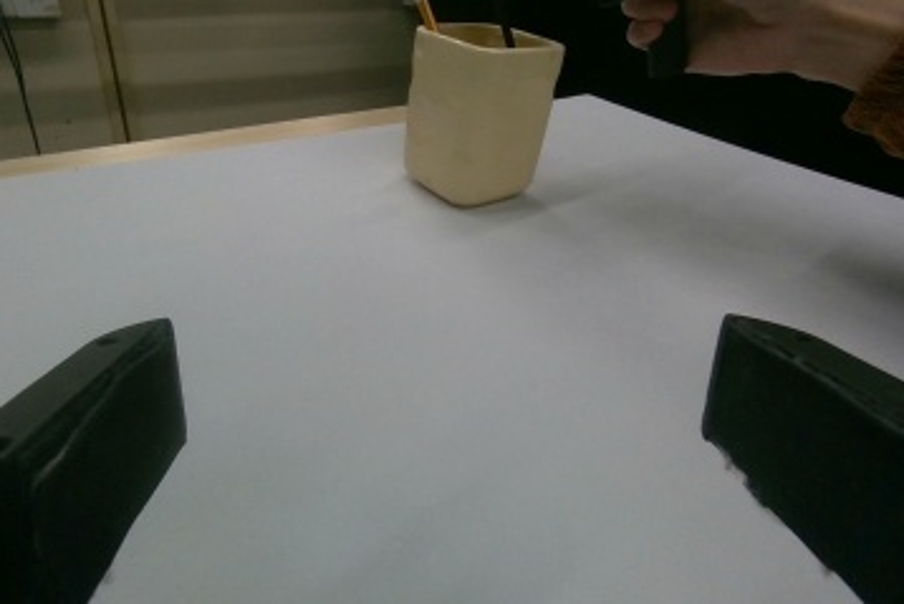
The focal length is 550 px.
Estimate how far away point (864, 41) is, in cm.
32.2
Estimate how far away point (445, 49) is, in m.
0.350
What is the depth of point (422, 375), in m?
0.254
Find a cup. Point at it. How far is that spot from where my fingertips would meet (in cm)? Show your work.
Where the fingertips would meet: pixel (439, 332), depth ≈ 11.2 cm
Cup: pixel (483, 84), depth ≈ 34.4 cm
Forward = object depth - fingertip depth = 34.4 - 11.2 = 23.2 cm
Right of the fingertips ≈ 5.0 cm
Down from the fingertips ≈ -14.3 cm
Total distance = sqrt(forward^2 + right^2 + down^2) = sqrt(23.2^2 + 5.0^2 + (-14.3)^2) = 27.7 cm
